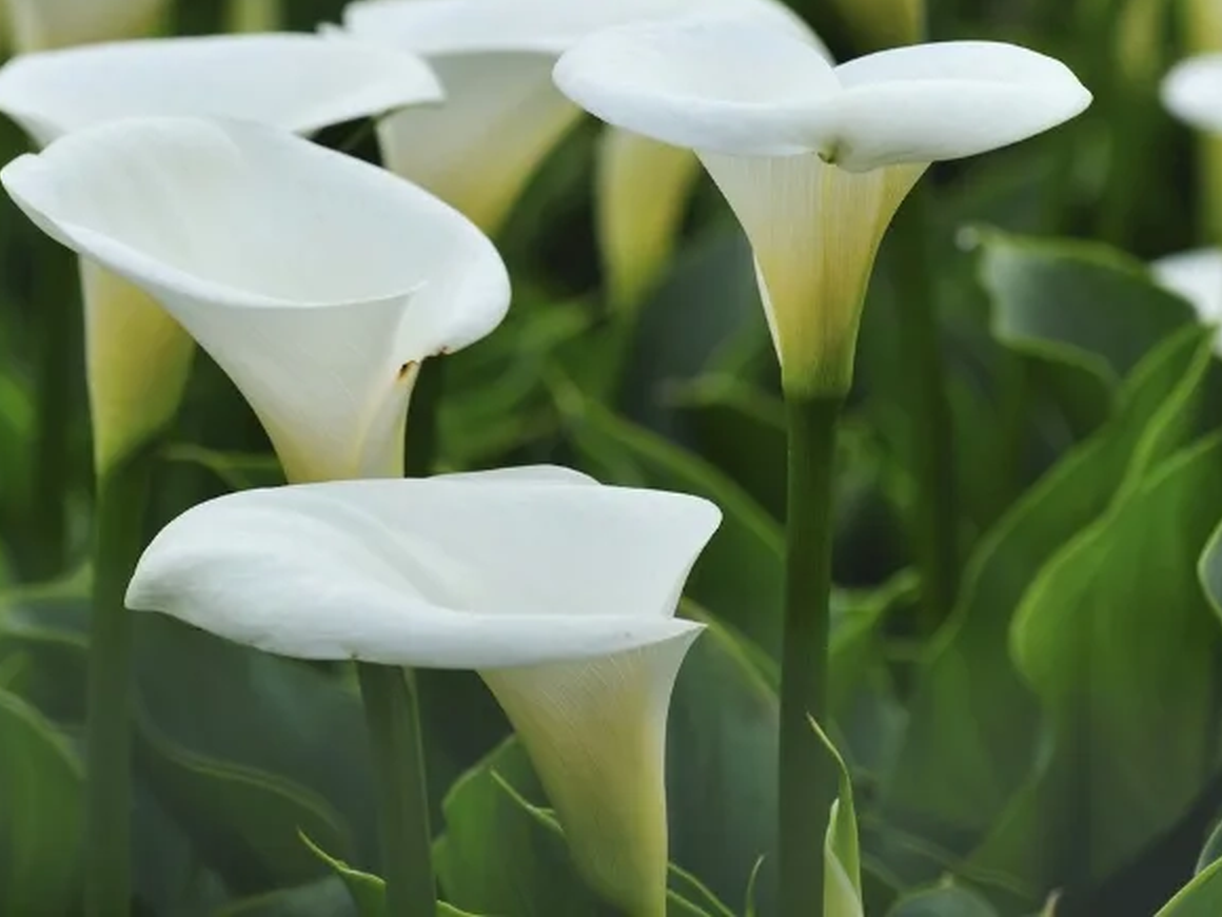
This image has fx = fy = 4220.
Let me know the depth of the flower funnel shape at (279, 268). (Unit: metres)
0.89 metres
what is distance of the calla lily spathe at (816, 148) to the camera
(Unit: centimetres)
84 centimetres
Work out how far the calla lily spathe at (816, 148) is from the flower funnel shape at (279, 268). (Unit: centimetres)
12 centimetres
